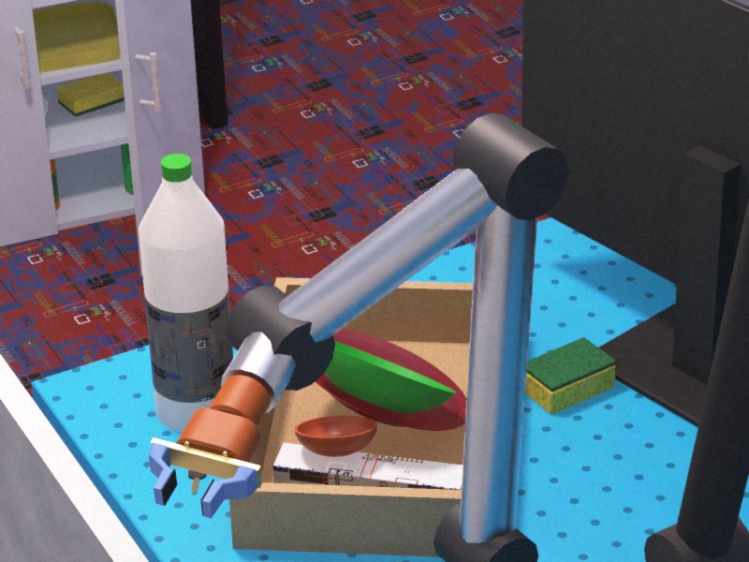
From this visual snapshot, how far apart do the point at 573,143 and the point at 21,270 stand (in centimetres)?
166.8

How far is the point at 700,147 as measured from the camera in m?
2.477

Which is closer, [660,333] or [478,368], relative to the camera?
[478,368]

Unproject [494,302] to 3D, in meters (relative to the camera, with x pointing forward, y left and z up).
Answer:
(2.017, -0.102, -0.018)

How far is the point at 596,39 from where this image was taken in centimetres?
254.2

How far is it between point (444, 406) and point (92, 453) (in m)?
0.376

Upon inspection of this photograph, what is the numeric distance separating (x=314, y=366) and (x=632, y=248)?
679 millimetres

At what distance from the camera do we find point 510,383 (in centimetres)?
206.2

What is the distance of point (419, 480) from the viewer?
240.9 cm

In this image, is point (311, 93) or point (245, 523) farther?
point (311, 93)

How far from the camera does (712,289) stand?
2.517m

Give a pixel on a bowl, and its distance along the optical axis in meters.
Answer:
(384, 381), 2.387 meters

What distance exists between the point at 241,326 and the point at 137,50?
1860 mm

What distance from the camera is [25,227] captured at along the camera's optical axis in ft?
13.586

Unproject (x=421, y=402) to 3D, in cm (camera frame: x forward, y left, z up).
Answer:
(241.4, -4.8, -12.3)

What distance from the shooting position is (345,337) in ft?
8.450

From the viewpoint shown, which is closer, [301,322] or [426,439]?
[301,322]

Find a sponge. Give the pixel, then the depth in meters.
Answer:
[569, 375], 2.561 meters

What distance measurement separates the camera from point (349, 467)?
2.430 m
